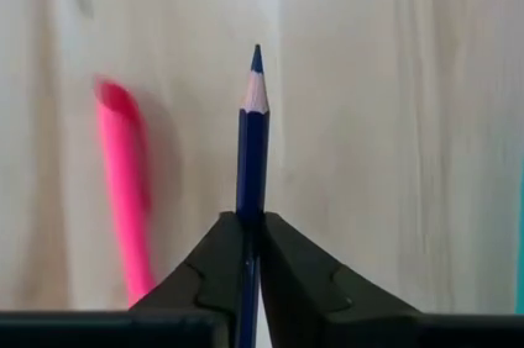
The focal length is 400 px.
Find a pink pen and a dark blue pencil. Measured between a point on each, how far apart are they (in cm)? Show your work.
Pink pen: at (122, 128), depth ≈ 15.2 cm
Dark blue pencil: at (255, 111), depth ≈ 9.4 cm
Gap across the image ≈ 4.5 cm
Depth gap = 15.2 - 9.4 = 5.8 cm
Total distance = sqrt(gap across the image^2 + depth gap^2) = sqrt(4.5^2 + 5.8^2) = 7.3 cm
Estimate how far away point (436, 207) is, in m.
0.164
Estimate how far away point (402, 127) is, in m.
0.162
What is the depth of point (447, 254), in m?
0.165
